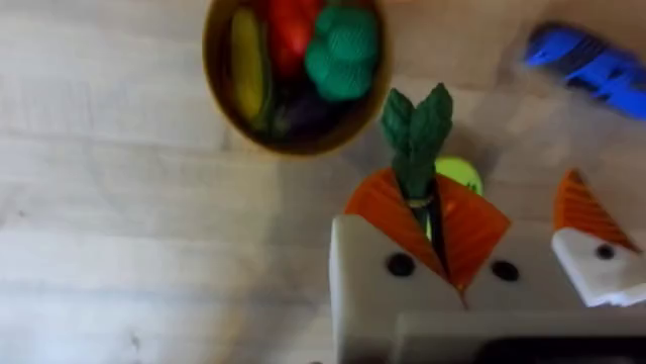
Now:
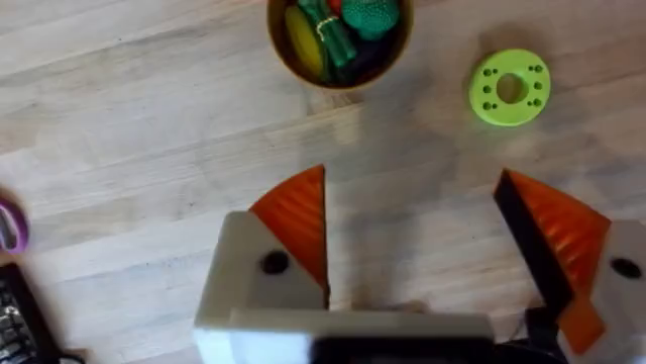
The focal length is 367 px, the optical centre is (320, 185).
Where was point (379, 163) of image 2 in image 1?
[288, 233]
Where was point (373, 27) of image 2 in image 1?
[337, 89]
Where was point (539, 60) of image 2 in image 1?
[482, 182]
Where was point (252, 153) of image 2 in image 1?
[133, 172]
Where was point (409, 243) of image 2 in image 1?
[292, 334]
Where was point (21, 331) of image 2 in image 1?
out of view
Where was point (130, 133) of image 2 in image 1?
out of view
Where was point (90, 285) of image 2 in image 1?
out of view
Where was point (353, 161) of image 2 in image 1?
[260, 222]
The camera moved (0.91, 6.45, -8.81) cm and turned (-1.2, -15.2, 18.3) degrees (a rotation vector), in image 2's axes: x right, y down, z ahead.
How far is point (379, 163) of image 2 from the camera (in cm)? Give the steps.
In image 1: (288, 233)
Lens distortion: small
With the camera's turn undone = (288, 233) rotated by (1.2, 15.2, -18.3) degrees = (400, 218)
Shift in y = 218 − 163 = 55 px
Pixels from centre = 218 − 185 = 33 px
Depth = (focal length × move down − pixels from centre × move ahead) ÷ shift = (367 × 6.45 − 33 × (-8.81)) ÷ 55 = (2367.15 − (-290.73)) ÷ 55 = 2657.88 ÷ 55 = 48.3 cm
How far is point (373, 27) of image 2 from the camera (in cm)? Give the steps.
In image 1: (337, 89)
Lens distortion: small
With the camera's turn undone = (337, 89) rotated by (1.2, 15.2, -18.3) degrees = (402, 61)
Shift in y = 61 − 27 = 34 px
Pixels from centre = 61 − 185 = -124 px
Depth = (focal length × move down − pixels from centre × move ahead) ÷ shift = (367 × 6.45 − (-124) × (-8.81)) ÷ 34 = (2367.15 − 1092.44) ÷ 34 = 1274.71 ÷ 34 = 37.5 cm
